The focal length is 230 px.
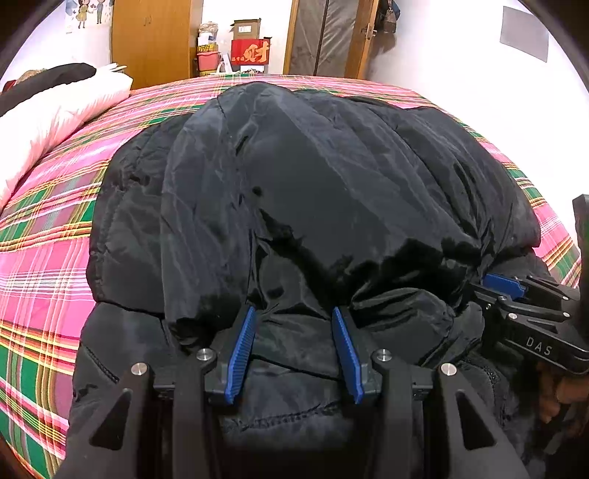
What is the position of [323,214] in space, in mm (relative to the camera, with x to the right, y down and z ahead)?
(18, -21, 125)

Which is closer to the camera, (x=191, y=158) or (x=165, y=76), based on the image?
(x=191, y=158)

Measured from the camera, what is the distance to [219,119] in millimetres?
150

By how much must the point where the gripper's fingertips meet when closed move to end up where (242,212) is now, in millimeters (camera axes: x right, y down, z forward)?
(-29, -58, 1)

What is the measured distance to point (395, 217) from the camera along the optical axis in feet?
0.39

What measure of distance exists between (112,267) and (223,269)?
9.1 cm

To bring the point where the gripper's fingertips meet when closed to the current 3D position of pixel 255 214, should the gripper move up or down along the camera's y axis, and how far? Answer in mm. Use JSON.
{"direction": "up", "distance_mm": 57}

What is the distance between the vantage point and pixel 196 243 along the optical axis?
4.64 inches

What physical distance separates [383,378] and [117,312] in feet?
0.51

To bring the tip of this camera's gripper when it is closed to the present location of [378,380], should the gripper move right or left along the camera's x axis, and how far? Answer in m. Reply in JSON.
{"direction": "right", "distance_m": 0.031}

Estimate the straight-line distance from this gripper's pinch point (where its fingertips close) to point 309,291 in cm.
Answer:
1.9

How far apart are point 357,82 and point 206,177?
1.05 meters

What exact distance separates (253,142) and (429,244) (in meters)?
0.14

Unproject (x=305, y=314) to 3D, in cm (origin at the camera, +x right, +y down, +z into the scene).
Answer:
(0.8, 3.3, 11.8)

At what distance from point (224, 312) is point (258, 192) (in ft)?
0.24

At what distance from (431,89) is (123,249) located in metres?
2.15

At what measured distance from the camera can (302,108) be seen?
15.8 centimetres

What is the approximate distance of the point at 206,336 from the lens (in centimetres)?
11.1

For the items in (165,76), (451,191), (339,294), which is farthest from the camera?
(165,76)

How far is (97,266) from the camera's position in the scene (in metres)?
0.12

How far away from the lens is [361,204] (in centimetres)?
12.1

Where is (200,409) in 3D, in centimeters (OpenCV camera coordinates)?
(-2.7, 4.6, 5.1)

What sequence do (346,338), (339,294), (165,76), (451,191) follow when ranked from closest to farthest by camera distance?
1. (346,338)
2. (339,294)
3. (451,191)
4. (165,76)

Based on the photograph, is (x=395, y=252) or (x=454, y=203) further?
(x=454, y=203)

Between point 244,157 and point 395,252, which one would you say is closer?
point 395,252

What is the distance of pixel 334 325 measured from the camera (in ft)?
0.36

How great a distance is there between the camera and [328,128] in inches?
5.90
